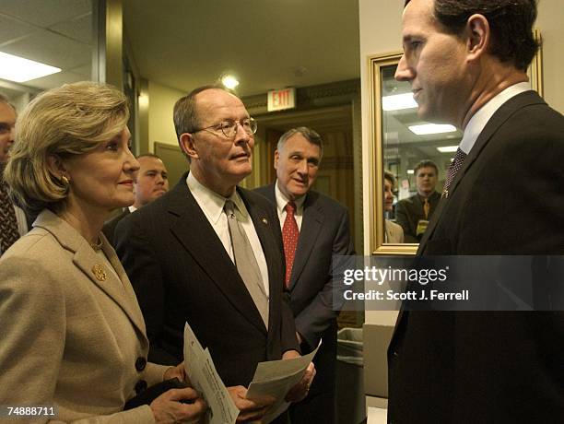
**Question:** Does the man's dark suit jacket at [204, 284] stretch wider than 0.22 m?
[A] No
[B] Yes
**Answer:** B

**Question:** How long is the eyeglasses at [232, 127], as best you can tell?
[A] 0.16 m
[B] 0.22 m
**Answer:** A

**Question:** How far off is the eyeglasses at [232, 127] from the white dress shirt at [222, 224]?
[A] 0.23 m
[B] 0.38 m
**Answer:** A

